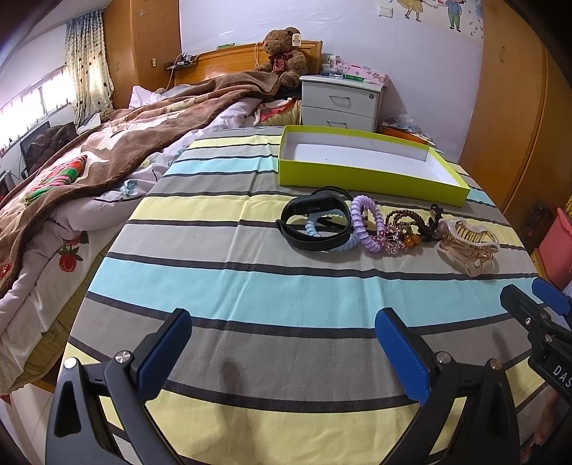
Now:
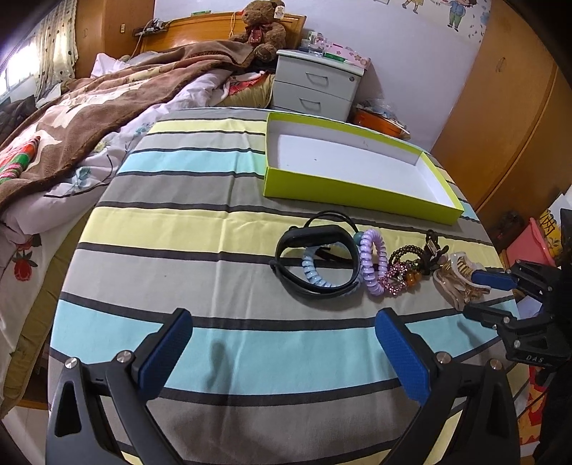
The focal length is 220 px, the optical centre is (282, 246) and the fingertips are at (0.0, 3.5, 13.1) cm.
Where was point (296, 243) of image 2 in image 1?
[299, 210]
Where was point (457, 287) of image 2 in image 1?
[463, 253]
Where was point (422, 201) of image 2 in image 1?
[424, 180]
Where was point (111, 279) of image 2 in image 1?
[150, 242]
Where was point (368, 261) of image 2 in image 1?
[360, 222]
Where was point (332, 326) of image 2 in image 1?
[328, 274]
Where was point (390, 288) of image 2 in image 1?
[386, 246]
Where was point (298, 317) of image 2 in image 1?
[298, 265]
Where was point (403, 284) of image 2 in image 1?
[401, 245]
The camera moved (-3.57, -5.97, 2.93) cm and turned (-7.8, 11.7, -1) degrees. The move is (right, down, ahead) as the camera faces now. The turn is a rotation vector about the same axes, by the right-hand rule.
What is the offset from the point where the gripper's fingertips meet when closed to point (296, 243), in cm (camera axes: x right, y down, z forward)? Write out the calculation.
Same point in image 1: (299, 210)
Lens distortion: small
With the camera's turn undone = (299, 210) rotated by (7.8, -11.7, 1) degrees = (255, 178)
Shift in y = 178 - 243 = -65 px
Pixels from centre = 178 - 246 = -68 px
Depth = (focal length · move down - pixels from centre · move ahead) / shift = (220 · (-5.97) - (-68) · 2.93) / (-65) = (-1313.4 - (-199.24)) / (-65) = -1114.16 / (-65) = 17.1 cm
Right of the camera = (x - centre x) · depth / focal length = (296 - 282) · 17.1 / 220 = 1.1 cm
Down from the camera = (y - centre y) · depth / focal length = (243 - 246) · 17.1 / 220 = -0.2 cm
From the fingertips = (right, down, depth) - fingertips = (1.1, -0.2, 17.1) - (0.0, 3.5, 13.1) = (1.1, -3.7, 4.0) cm
Between the fingers? no
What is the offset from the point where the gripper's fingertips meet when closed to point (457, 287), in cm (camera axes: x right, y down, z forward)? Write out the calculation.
Same point in image 1: (463, 253)
Lens distortion: too large to triangulate
Estimated depth ≈ 16.4 cm
Right of the camera ≈ 17.3 cm
Down from the camera ≈ 4.1 cm
From the fingertips = (right, down, depth) - fingertips = (17.3, 4.1, 16.4) - (0.0, 3.5, 13.1) = (17.3, 0.6, 3.3) cm
Between the fingers? no
